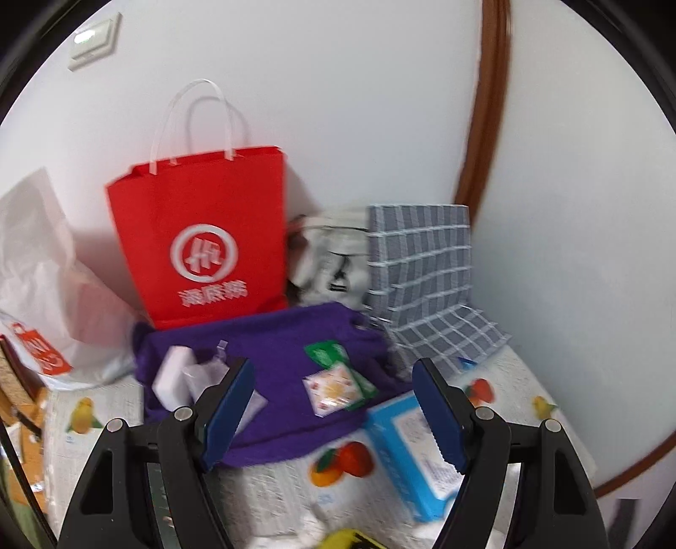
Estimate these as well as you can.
(1) Tell me how far into the scene the point at 224,259 sits, measured from the camera.
Solution: About 0.321m from the camera.
(2) Distance from the point at 519,315 to the point at 451,168?
Solution: Just about 0.408m.
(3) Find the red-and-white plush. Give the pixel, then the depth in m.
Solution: This image doesn't seem to have a red-and-white plush in it.
